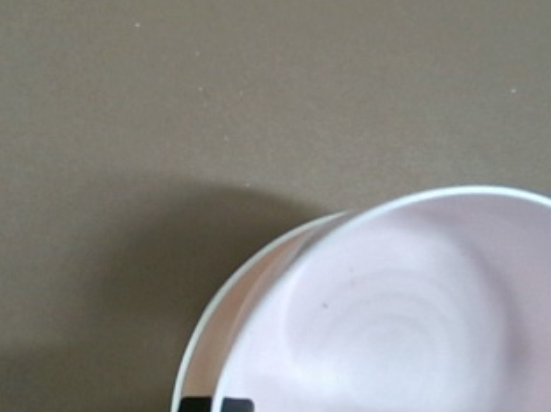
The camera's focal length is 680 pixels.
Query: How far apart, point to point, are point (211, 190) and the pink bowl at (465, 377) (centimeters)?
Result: 9.7 cm
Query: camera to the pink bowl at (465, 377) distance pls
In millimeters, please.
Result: 202 mm
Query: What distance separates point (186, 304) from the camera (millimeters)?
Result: 216 mm
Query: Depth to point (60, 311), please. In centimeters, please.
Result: 20.6 cm
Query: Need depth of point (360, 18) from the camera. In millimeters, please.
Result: 233 mm
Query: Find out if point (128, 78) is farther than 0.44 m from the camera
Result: No
